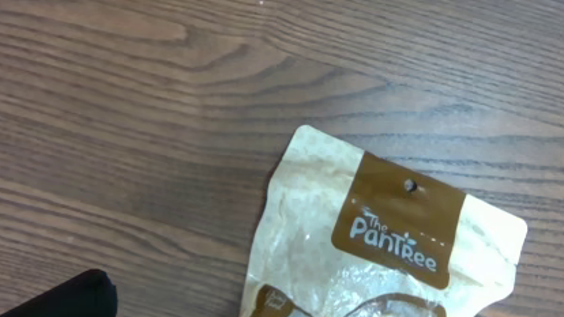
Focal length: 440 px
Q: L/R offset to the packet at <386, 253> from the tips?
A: 2.6 cm to the right.
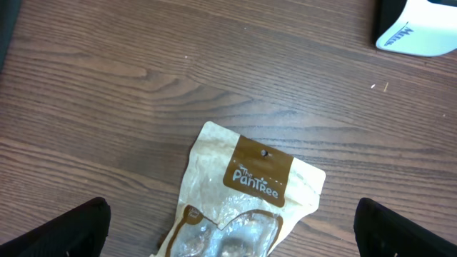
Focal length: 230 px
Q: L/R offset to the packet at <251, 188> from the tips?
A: 2.6 cm to the right.
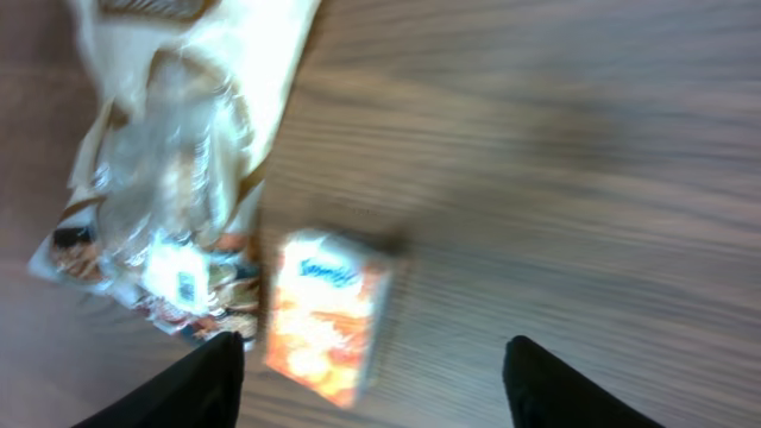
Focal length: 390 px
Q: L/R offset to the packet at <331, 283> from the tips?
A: 2.1 cm to the left.
